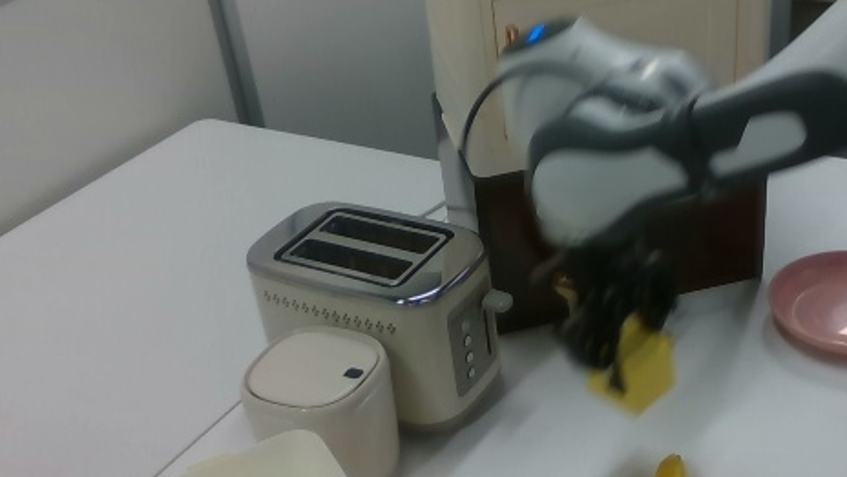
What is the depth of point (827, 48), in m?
0.673
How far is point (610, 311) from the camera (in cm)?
99.1
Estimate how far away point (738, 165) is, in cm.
71.5
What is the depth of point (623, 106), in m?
0.797
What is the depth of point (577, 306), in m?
0.993
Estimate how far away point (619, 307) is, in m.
0.992
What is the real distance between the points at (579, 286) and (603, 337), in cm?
6.5
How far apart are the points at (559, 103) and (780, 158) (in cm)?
22.5
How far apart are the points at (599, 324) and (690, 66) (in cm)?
26.0
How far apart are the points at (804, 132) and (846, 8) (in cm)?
8.0
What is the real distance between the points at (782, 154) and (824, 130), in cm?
3.1
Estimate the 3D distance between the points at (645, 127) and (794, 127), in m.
0.104
